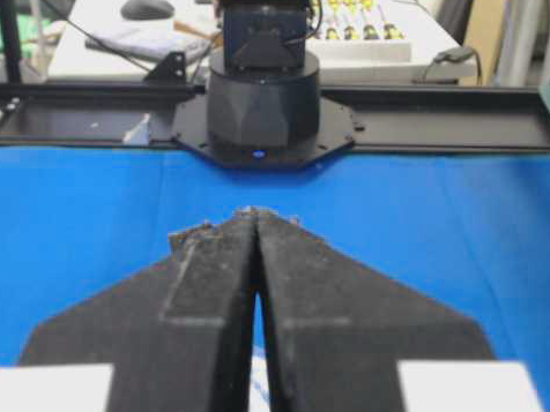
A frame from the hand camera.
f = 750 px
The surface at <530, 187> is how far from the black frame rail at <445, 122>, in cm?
16.5 cm
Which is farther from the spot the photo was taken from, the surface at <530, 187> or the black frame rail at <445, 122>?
the black frame rail at <445, 122>
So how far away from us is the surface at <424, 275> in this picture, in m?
0.629 m
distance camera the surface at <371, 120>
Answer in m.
0.891 m
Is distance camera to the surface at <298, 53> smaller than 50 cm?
no
